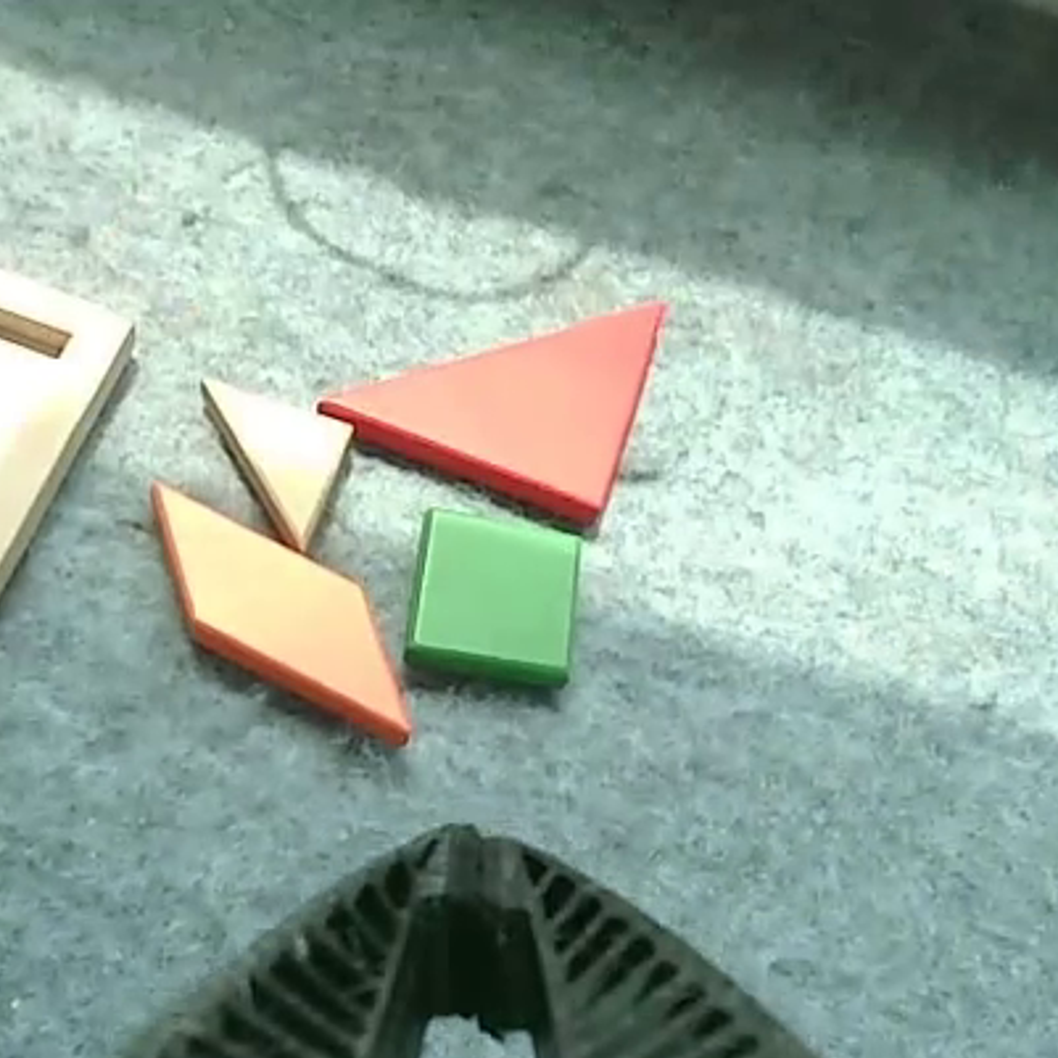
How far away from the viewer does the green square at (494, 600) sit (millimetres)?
256 millimetres
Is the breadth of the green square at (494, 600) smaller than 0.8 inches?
No
